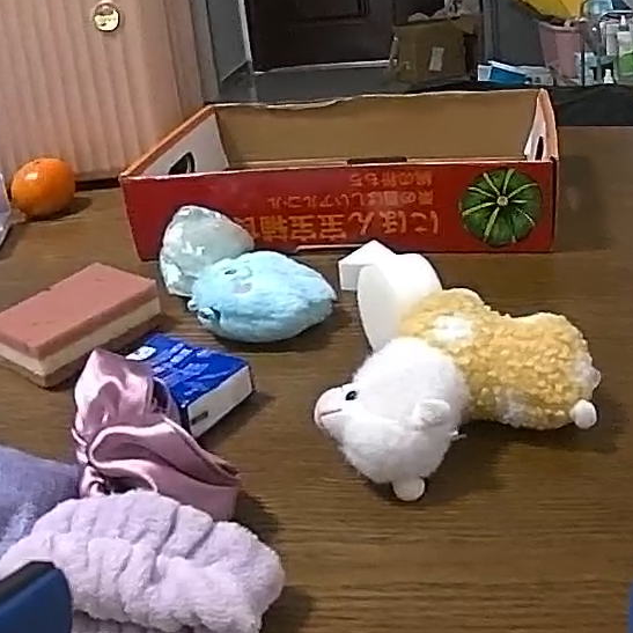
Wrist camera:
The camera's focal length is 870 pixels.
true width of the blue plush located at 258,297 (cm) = 9.1
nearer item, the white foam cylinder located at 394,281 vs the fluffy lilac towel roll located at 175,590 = fluffy lilac towel roll
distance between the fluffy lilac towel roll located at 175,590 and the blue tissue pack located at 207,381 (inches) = 6.8
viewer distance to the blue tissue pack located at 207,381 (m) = 0.457
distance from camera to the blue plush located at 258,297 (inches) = 20.4
